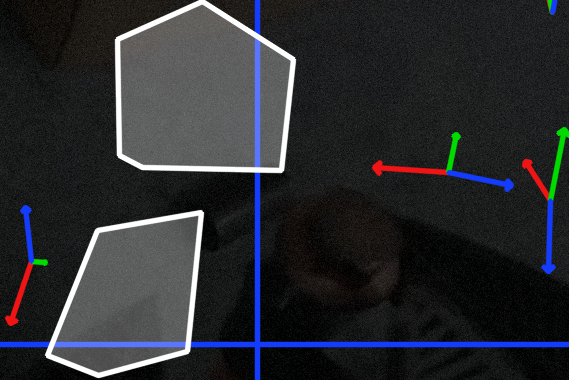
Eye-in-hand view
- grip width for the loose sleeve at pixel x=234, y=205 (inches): 0.7
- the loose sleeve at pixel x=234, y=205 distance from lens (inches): 8.7
